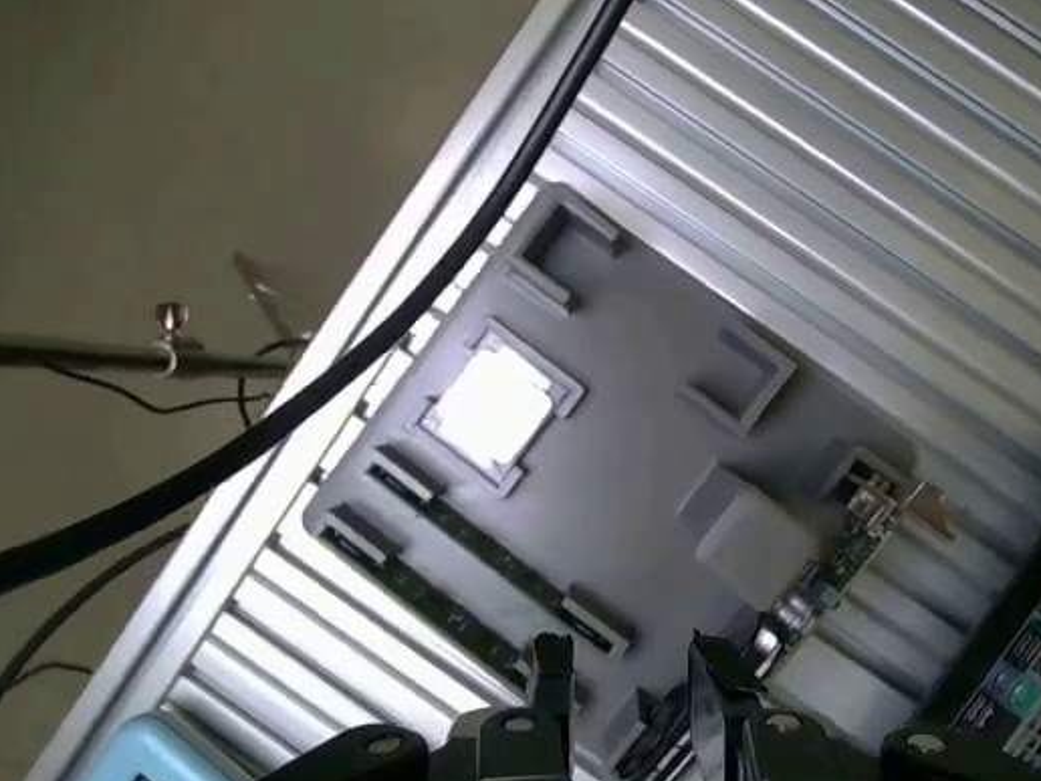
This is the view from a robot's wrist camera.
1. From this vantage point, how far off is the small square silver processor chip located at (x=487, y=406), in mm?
362
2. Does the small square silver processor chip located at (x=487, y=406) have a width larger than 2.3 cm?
yes
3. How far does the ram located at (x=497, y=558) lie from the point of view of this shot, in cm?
36
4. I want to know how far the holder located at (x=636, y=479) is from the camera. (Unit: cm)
37
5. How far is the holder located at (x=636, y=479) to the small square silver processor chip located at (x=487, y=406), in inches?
3
